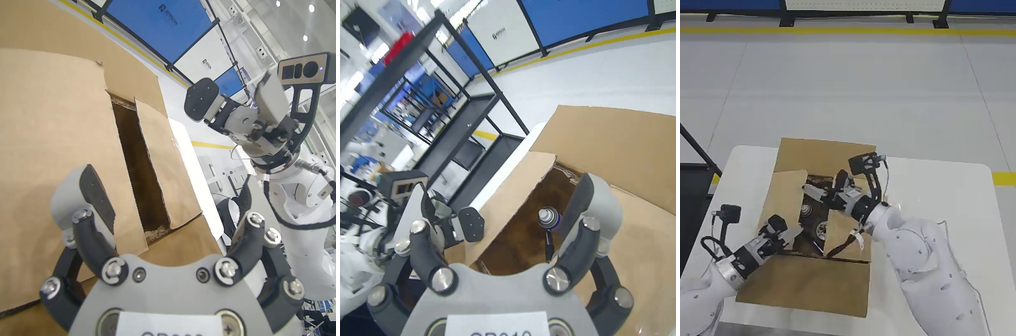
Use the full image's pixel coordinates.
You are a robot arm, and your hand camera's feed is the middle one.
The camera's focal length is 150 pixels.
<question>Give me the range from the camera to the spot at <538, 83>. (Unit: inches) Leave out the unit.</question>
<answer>82.6</answer>
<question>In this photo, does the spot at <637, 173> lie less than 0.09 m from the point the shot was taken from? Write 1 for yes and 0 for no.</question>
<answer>0</answer>
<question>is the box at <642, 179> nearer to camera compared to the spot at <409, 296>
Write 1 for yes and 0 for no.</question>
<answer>0</answer>
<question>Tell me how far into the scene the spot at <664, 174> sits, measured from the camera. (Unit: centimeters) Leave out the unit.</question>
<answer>17.5</answer>
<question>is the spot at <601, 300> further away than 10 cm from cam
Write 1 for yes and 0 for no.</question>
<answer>0</answer>
